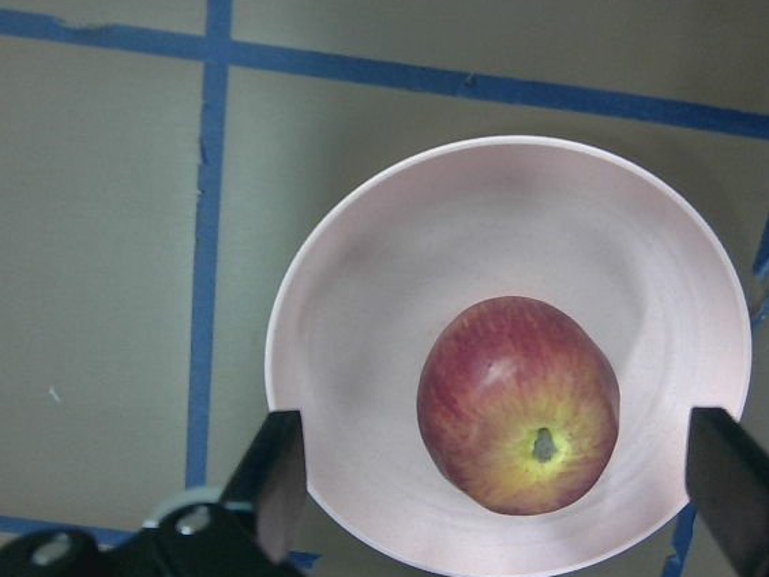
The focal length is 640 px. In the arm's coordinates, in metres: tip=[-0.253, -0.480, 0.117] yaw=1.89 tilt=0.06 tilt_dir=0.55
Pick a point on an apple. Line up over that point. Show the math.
Apple: at (516, 385)
Spot straight below the gripper: (480, 326)
Offset right in the picture ~ 0.011 m
Offset up in the picture ~ -0.012 m
Picture right, in the arm's axes = (cos(yaw), sin(yaw)) = (cos(1.89), sin(1.89)) = (-0.314, 0.949)
Picture up, in the arm's axes = (-sin(yaw), cos(yaw)) = (-0.949, -0.314)
Move = offset right * picture right + offset up * picture up = 0.011 * (-0.314, 0.949) + (-0.012) * (-0.949, -0.314) = (0.008, 0.014) m
Goal = tip + move = (-0.253, -0.480) + (0.008, 0.014) = (-0.245, -0.466) m
Length of the move = sqrt(0.008**2 + 0.014**2) = 0.016 m
Already lined up (within 0.02 m)? 0.016 < 0.02, so yes
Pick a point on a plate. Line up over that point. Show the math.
Plate: at (555, 221)
Spot straight below the gripper: (480, 326)
Offset right in the picture ~ 0.032 m
Offset up in the picture ~ 0.030 m
Picture right, in the arm's axes = (cos(yaw), sin(yaw)) = (cos(1.89), sin(1.89)) = (-0.314, 0.949)
Picture up, in the arm's axes = (-sin(yaw), cos(yaw)) = (-0.949, -0.314)
Move = offset right * picture right + offset up * picture up = 0.032 * (-0.314, 0.949) + 0.030 * (-0.949, -0.314) = (-0.039, 0.021) m
Goal = tip + move = (-0.253, -0.480) + (-0.039, 0.021) = (-0.292, -0.459) m
Length of the move = sqrt((-0.039)**2 + 0.021**2) = 0.044 m
Already lined up (within 0.02 m)? 0.044 >= 0.02, so no
